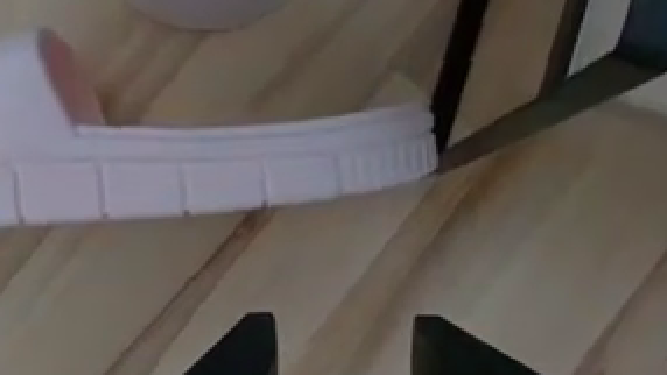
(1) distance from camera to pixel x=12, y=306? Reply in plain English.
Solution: Pixel x=12, y=306 has a depth from the camera of 30.6cm.
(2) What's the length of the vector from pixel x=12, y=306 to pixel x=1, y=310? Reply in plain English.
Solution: The actual distance between pixel x=12, y=306 and pixel x=1, y=310 is close to 0.5cm.
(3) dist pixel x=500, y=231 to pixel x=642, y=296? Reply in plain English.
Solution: From pixel x=500, y=231 to pixel x=642, y=296 it is 6.5cm.
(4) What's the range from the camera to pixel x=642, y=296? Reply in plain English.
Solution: Pixel x=642, y=296 appears at a camera distance of 32.4cm.
